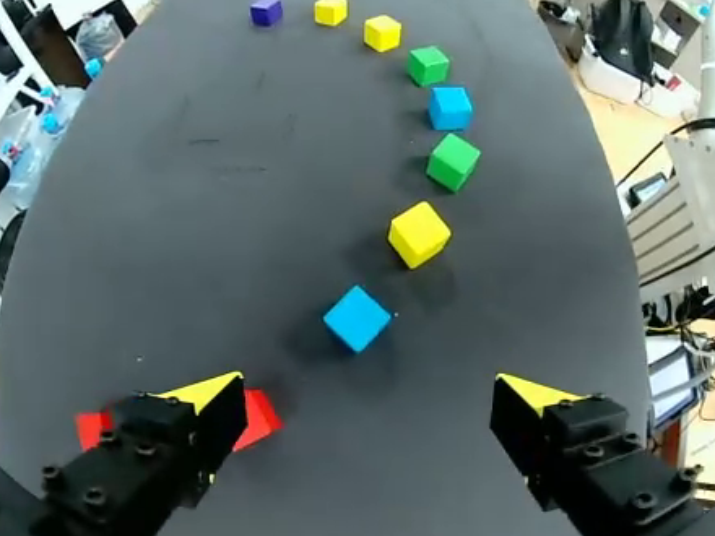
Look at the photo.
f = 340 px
> Let me know the depth of the green cube at (452, 161).
~9.6 inches
> Let me know the depth of the red cube at (257, 418).
~7.3 inches
> Let me know the depth of the purple cube at (264, 12).
~13.3 inches
> Let me know the depth of the yellow cube at (418, 236).
~8.8 inches
> Let me know the depth of pixel (337, 41).
~13.5 inches
